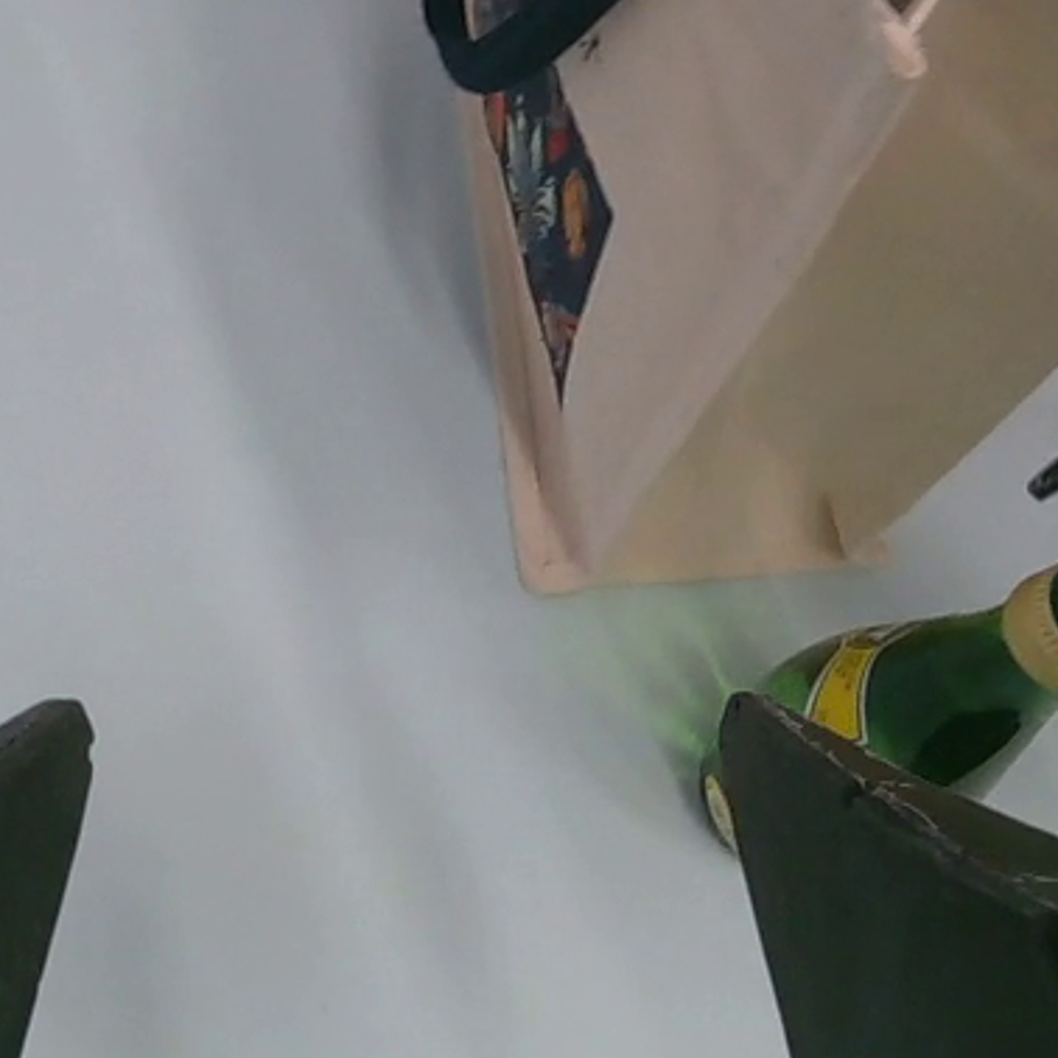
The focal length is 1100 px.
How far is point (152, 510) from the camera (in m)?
0.42
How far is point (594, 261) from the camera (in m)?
0.32
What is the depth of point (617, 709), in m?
0.41
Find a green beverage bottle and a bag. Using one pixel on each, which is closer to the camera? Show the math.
Green beverage bottle: pixel (944, 695), depth ≈ 26.7 cm
Bag: pixel (807, 205), depth ≈ 22.8 cm
Depths: 22.8 < 26.7
Answer: bag
